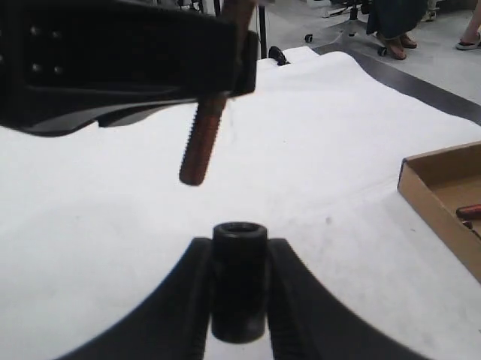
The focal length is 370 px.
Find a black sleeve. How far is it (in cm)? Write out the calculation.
Location: (239, 281)
Edge pixels: (240, 343), (241, 222)
Span in pixels = sqrt((241 - 240)^2 + (343 - 222)^2) = 121 px
Physical span: about 3.5 cm
Depth = focal length * physical span / span in pixels = 370 * 3.5 / 121 = 10.7 cm
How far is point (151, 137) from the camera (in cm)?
51.8
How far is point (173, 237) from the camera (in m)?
0.362
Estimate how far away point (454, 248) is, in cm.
32.0
